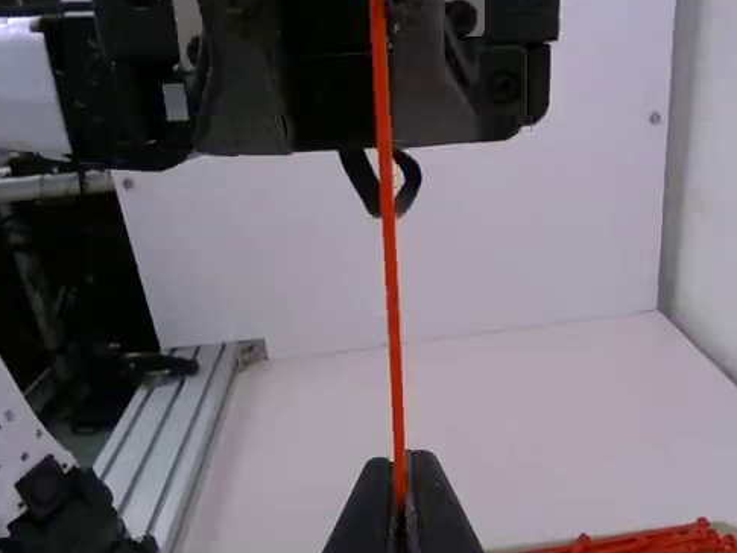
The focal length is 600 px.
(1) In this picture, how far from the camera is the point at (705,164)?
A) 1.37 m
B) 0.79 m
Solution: B
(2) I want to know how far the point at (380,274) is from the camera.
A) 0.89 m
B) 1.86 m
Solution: A
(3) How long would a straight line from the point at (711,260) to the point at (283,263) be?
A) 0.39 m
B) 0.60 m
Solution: B
